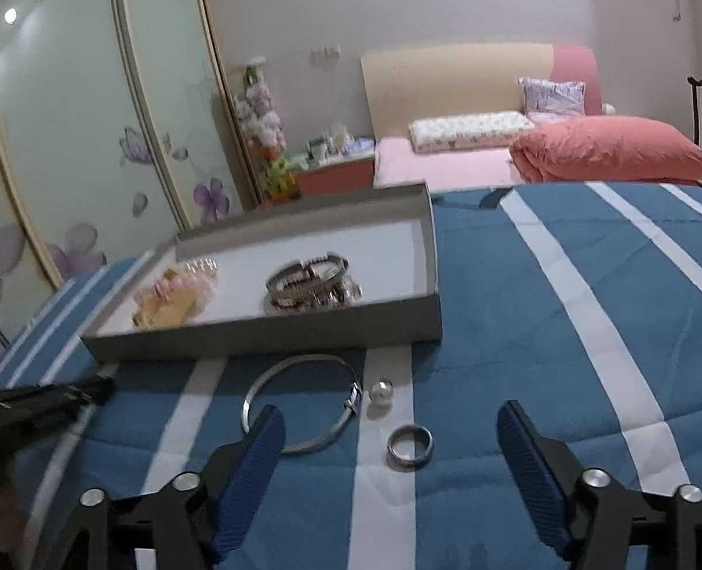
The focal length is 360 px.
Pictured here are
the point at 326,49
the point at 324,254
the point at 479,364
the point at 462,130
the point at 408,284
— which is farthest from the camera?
the point at 326,49

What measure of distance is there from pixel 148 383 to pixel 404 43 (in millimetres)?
2212

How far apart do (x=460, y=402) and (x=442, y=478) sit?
1.71 inches

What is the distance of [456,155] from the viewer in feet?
5.16

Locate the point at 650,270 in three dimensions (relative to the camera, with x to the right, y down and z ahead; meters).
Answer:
(0.234, -0.018, 0.210)

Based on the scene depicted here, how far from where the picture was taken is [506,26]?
1602mm

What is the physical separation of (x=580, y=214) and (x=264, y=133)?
6.608 ft

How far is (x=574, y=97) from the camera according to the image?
1.62 metres

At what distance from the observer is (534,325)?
0.651ft

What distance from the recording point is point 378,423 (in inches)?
6.73

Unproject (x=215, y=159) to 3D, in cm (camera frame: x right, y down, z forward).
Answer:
(-80.9, -75.0, 192.5)

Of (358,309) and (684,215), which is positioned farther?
(684,215)

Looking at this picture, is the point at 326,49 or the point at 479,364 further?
the point at 326,49

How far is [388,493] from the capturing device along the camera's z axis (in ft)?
0.45

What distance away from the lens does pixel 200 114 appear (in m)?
1.76

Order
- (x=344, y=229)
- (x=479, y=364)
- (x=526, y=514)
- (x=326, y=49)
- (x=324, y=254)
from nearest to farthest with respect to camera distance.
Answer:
(x=526, y=514) < (x=479, y=364) < (x=324, y=254) < (x=344, y=229) < (x=326, y=49)

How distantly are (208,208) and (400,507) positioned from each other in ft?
6.36

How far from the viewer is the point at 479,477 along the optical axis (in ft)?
0.43

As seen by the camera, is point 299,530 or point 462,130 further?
point 462,130

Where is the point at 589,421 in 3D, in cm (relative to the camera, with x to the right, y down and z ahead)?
(11.3, 6.4, 13.4)

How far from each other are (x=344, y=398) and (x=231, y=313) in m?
0.15

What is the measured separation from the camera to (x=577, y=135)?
0.92 metres

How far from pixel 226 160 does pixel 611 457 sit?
229.6 centimetres
